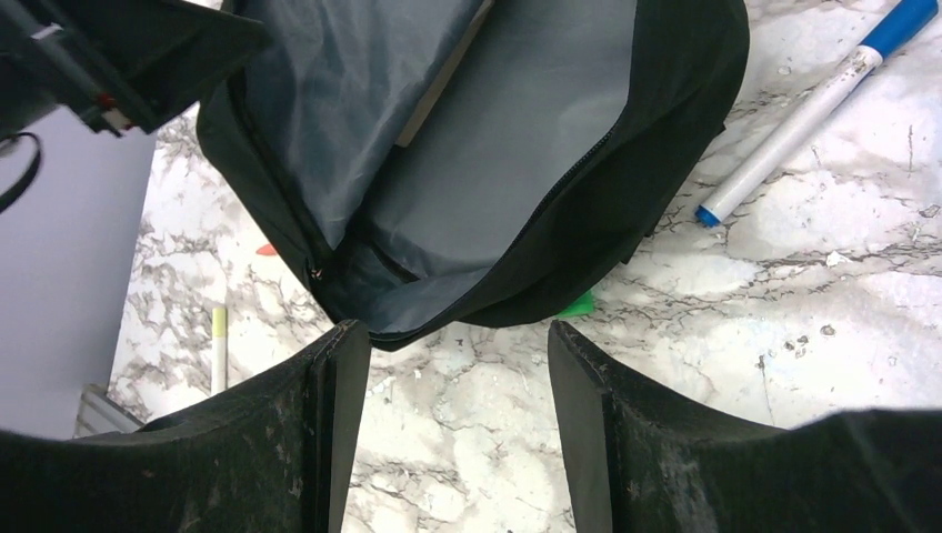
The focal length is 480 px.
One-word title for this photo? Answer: Bag
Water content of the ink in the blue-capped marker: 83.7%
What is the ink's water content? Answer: The ink in the blue-capped marker is 83.7% water.
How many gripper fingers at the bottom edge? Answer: Two gripper fingers
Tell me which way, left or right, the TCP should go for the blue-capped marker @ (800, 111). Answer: Right
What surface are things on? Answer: They are on a white, marble-patterned surface with dark veins.
